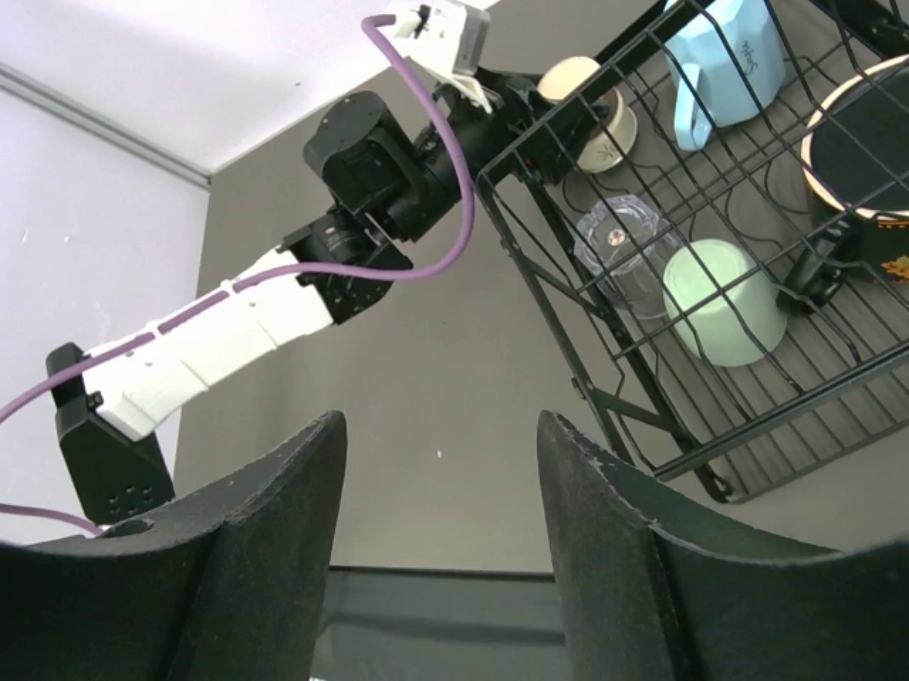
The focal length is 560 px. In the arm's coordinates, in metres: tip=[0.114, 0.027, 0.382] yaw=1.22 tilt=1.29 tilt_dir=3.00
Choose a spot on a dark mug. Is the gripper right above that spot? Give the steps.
Dark mug: pixel (841, 156)
Going straight down, the gripper lands at: (715, 501)
Offset right in the picture ≈ 0.122 m
Offset up in the picture ≈ 0.184 m
Picture right, in the arm's axes = (cos(yaw), sin(yaw)) = (cos(1.22), sin(1.22)) = (0.344, 0.939)
Picture up, in the arm's axes = (-sin(yaw), cos(yaw)) = (-0.939, 0.344)
Move = offset right × picture right + offset up × picture up = 0.122 × (0.344, 0.939) + 0.184 × (-0.939, 0.344) = (-0.131, 0.178) m
Target = tip + move = (0.114, 0.027) + (-0.131, 0.178) = (-0.017, 0.205) m
Length of the move = √((-0.131)² + 0.178²) = 0.221 m
Lined up (within 0.02 m)? 0.221 ≥ 0.02, so no
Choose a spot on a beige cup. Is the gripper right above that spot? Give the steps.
Beige cup: pixel (601, 155)
Going straight down, the gripper lands at: (715, 501)
Offset right in the picture ≈ -0.046 m
Offset up in the picture ≈ 0.315 m
Picture right, in the arm's axes = (cos(yaw), sin(yaw)) = (cos(1.22), sin(1.22)) = (0.344, 0.939)
Picture up, in the arm's axes = (-sin(yaw), cos(yaw)) = (-0.939, 0.344)
Move = offset right × picture right + offset up × picture up = -0.046 × (0.344, 0.939) + 0.315 × (-0.939, 0.344) = (-0.312, 0.065) m
Target = tip + move = (0.114, 0.027) + (-0.312, 0.065) = (-0.198, 0.092) m
Length of the move = √((-0.312)² + 0.065²) = 0.319 m
Lined up (within 0.02 m)? 0.319 ≥ 0.02, so no
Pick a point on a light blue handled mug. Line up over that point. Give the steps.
Light blue handled mug: pixel (743, 20)
Going straight down, the gripper lands at: (715, 501)
Offset right in the picture ≈ 0.090 m
Offset up in the picture ≈ 0.327 m
Picture right, in the arm's axes = (cos(yaw), sin(yaw)) = (cos(1.22), sin(1.22)) = (0.344, 0.939)
Picture up, in the arm's axes = (-sin(yaw), cos(yaw)) = (-0.939, 0.344)
Move = offset right × picture right + offset up × picture up = 0.090 × (0.344, 0.939) + 0.327 × (-0.939, 0.344) = (-0.276, 0.197) m
Target = tip + move = (0.114, 0.027) + (-0.276, 0.197) = (-0.162, 0.224) m
Length of the move = √((-0.276)² + 0.197²) = 0.339 m
Lined up before the move (within 0.02 m)? 0.339 ≥ 0.02, so no
